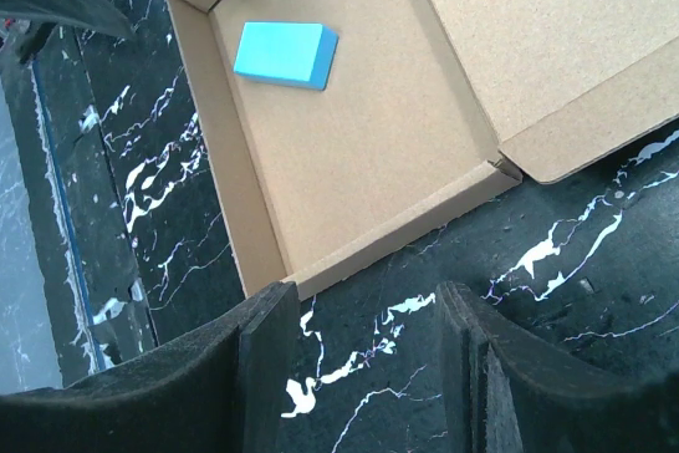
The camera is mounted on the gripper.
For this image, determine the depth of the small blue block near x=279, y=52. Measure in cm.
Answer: Approximately 24.9 centimetres.
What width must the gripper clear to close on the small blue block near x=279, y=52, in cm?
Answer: Approximately 3.1 centimetres.
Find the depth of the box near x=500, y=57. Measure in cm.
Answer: Approximately 16.7 centimetres.
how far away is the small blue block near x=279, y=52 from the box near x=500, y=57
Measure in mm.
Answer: Approximately 130 millimetres.
